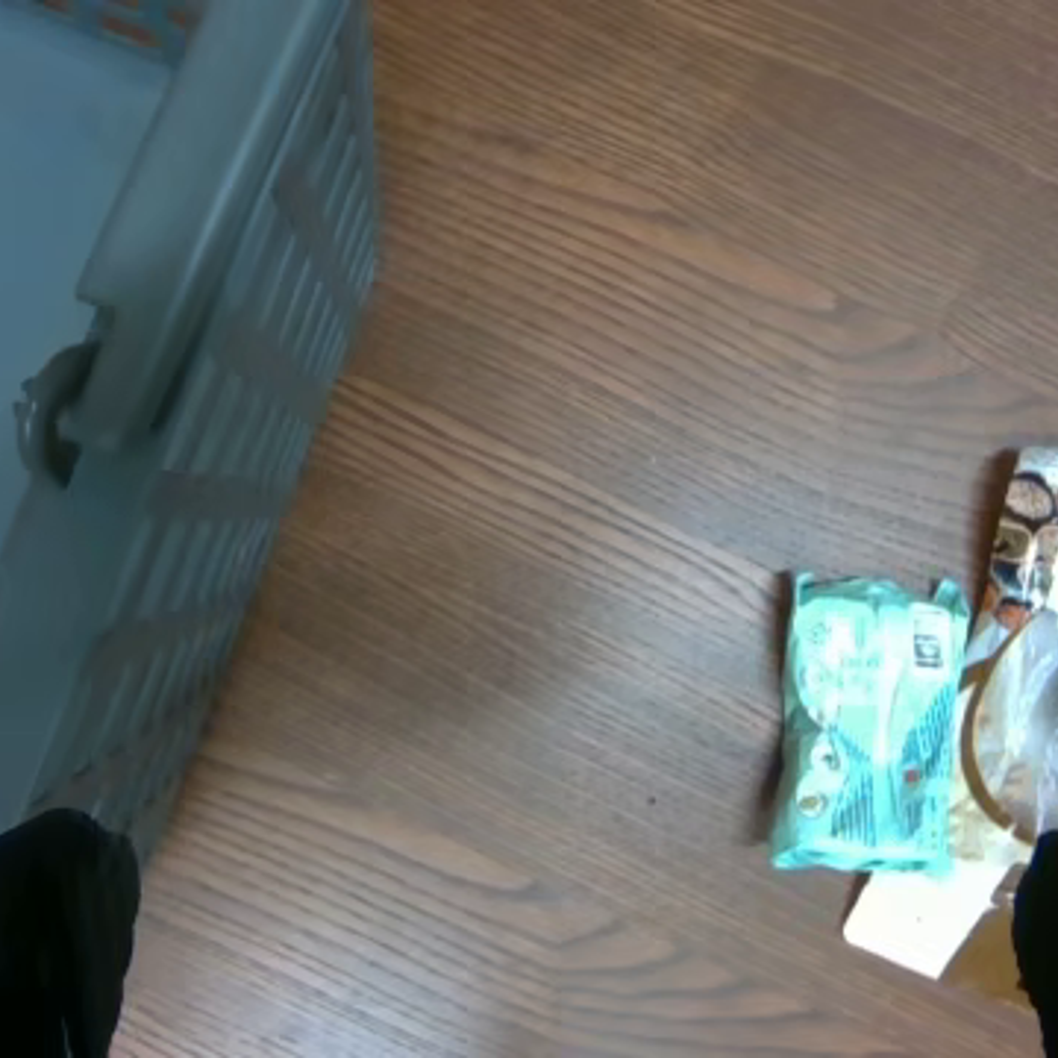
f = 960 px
From the viewpoint of the camera, is the teal packet seen at (877,636) to the right or left of the grey basket seen at (4,216)?
Answer:
right
Determine whether the teal packet seen at (877,636) is down or up from the grey basket seen at (4,216) in the image.
Answer:
down
Does the teal packet seen at (877,636) measure under 30 mm across?
Answer:
No.
